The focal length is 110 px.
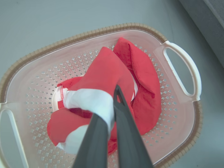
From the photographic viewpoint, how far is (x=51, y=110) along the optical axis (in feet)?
0.866

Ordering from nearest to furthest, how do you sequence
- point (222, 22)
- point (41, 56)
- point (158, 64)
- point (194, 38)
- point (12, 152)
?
1. point (41, 56)
2. point (158, 64)
3. point (222, 22)
4. point (12, 152)
5. point (194, 38)

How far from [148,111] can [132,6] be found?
0.367 m

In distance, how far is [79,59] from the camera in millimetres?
248

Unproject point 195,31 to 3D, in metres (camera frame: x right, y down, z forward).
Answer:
(0.299, -0.191, 0.388)

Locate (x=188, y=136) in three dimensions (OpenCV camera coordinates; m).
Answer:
(0.122, 0.084, 0.176)

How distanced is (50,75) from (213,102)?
468 millimetres

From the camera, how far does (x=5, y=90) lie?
0.167 metres

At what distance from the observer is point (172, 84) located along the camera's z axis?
0.223 m

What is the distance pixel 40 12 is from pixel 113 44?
315 millimetres

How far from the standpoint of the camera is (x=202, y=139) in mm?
322

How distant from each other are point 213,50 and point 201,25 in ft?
0.294

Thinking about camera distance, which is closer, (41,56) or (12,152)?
(41,56)

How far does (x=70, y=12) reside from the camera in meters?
0.373

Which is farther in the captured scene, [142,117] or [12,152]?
[12,152]

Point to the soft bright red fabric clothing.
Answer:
(106,69)

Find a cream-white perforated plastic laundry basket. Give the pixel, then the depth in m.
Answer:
[71, 39], 0.191 m

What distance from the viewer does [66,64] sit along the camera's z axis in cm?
24.2

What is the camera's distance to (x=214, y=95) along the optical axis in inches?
13.74
